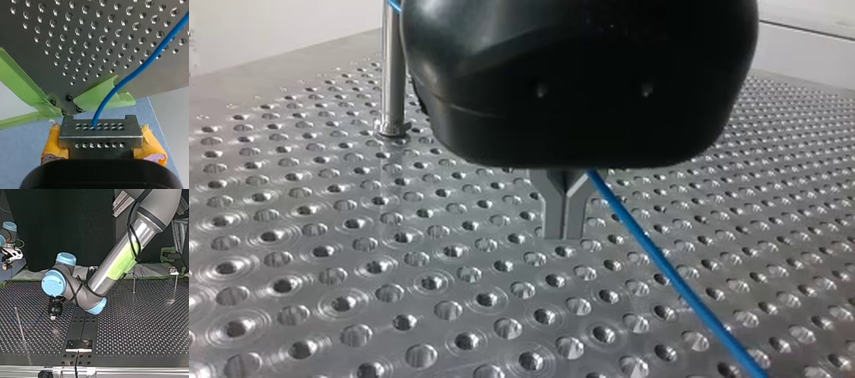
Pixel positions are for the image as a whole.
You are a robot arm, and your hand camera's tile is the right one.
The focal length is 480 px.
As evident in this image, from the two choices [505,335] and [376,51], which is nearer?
[505,335]

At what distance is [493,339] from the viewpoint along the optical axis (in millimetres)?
145

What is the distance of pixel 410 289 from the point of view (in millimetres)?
159

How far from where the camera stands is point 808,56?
1004 millimetres

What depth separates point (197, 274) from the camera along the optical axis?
0.148m

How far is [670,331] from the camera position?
0.532ft

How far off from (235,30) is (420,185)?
140.2cm

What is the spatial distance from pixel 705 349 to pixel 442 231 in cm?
10.5

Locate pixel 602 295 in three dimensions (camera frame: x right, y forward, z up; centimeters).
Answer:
(2.8, 17.5, -3.3)

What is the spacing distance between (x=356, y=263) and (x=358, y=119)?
134mm

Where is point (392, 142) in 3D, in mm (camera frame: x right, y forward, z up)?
(-72, 253, 33)

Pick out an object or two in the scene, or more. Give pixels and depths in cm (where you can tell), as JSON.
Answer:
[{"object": "blue cable", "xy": [668, 269]}, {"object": "perforated table", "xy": [332, 260], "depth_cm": 16.5}, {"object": "upright post", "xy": [392, 74], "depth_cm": 24.6}]

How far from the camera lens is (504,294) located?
0.164 metres

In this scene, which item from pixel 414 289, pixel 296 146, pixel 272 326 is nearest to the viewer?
pixel 272 326

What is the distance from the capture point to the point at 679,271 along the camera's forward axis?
194mm

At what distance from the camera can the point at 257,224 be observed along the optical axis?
17.5 cm

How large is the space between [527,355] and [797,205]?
8.08 inches

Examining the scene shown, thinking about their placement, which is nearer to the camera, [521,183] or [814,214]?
[521,183]
